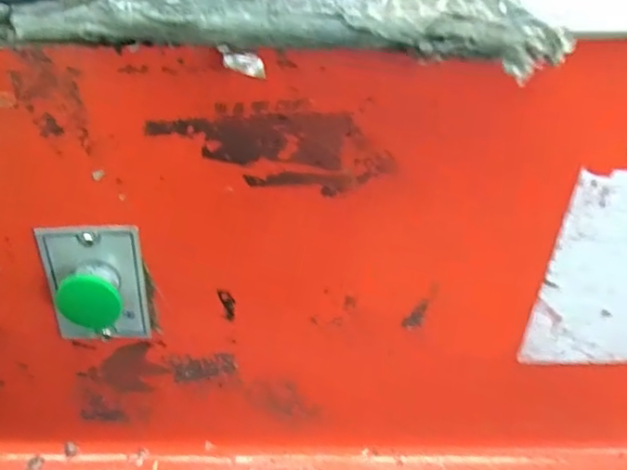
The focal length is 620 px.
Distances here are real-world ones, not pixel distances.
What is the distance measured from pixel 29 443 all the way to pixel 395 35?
0.403 m

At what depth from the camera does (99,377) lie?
1.397ft

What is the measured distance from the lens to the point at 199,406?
0.458 m

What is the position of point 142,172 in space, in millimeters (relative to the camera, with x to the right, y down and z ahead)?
(-95, -35, 334)

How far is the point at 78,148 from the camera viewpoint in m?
0.319

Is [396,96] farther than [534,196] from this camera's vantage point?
No

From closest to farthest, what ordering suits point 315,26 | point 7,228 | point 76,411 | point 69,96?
point 315,26, point 69,96, point 7,228, point 76,411

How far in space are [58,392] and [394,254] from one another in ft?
0.849

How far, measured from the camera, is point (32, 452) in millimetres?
466

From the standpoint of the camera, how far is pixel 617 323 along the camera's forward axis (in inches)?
17.10

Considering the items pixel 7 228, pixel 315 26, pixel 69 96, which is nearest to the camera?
pixel 315 26

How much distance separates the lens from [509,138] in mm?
347

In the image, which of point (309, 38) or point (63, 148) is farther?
point (63, 148)

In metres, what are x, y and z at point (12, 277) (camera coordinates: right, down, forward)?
(-0.189, 0.027, 0.370)

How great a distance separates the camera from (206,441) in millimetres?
481

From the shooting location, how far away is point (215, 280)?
1.266ft

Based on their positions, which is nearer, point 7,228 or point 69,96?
point 69,96

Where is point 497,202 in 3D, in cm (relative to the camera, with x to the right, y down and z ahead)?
(10.2, -1.9, 37.2)

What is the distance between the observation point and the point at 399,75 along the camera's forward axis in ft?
1.041

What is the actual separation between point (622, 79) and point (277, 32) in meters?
0.175

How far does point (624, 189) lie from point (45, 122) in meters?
0.316

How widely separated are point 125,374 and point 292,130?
218 millimetres

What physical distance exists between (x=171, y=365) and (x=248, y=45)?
24.0 centimetres
